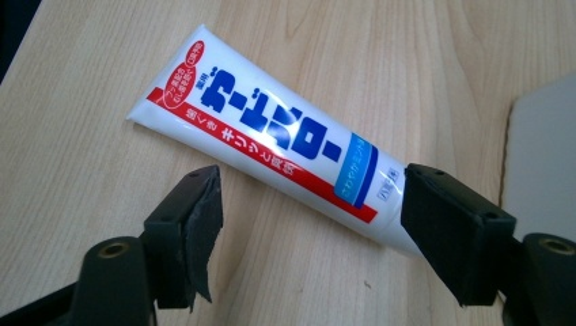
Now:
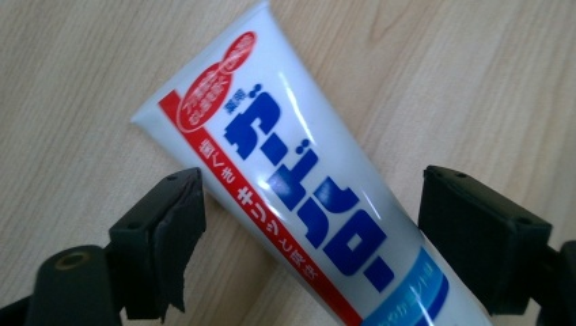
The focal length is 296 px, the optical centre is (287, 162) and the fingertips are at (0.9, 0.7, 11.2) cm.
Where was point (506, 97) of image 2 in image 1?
[385, 58]
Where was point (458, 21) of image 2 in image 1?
[340, 17]
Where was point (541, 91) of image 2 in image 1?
[406, 51]
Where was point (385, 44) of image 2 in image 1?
[297, 38]
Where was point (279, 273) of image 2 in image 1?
[266, 201]
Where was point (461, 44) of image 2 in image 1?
[346, 30]
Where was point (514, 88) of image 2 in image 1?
[389, 52]
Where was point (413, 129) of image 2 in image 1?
[332, 87]
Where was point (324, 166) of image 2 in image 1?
[274, 100]
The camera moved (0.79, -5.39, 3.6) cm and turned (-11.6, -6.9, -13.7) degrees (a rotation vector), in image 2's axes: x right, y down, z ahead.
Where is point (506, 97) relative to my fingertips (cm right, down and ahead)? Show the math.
In image 1: (385, 58)
Lens distortion: small
With the camera's turn undone = (385, 58) rotated by (11.6, 6.9, 13.7) degrees = (471, 13)
Disparity in y = 13 - 97 = -84 px
Pixels from centre = 13 - 162 = -149 px
Depth = (focal length × move down - pixels from centre × move ahead) / disparity = (296 × (-5.39) - (-149) × 3.6) / (-84) = (-1595.44 - (-536.4)) / (-84) = -1059.04 / (-84) = 12.6 cm
Right of the camera = (x - centre x) × depth / focal length = (506 - 287) × 12.6 / 296 = 9.3 cm
Down from the camera = (y - centre y) × depth / focal length = (97 - 162) × 12.6 / 296 = -2.8 cm
Offset = (right, down, depth) - fingertips = (9.3, -2.8, 12.6) - (0.9, 0.7, 11.2) = (8.4, -3.5, 1.4) cm
Would closing now pinch that exact spot? no
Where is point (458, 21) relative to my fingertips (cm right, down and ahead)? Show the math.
In image 1: (340, 17)
Lens distortion: small
With the camera's turn undone = (340, 17) rotated by (11.6, 6.9, 13.7) degrees = (434, -49)
Disparity in y = -49 - 21 = -70 px
Pixels from centre = -49 - 162 = -211 px
Depth = (focal length × move down - pixels from centre × move ahead) / disparity = (296 × (-5.39) - (-211) × 3.6) / (-70) = (-1595.44 - (-759.6)) / (-70) = -835.84 / (-70) = 11.9 cm
Right of the camera = (x - centre x) × depth / focal length = (458 - 287) × 11.9 / 296 = 6.9 cm
Down from the camera = (y - centre y) × depth / focal length = (21 - 162) × 11.9 / 296 = -5.7 cm
Offset = (right, down, depth) - fingertips = (6.9, -5.7, 11.9) - (0.9, 0.7, 11.2) = (6.0, -6.4, 0.7) cm
Would closing now pinch that exact spot? no
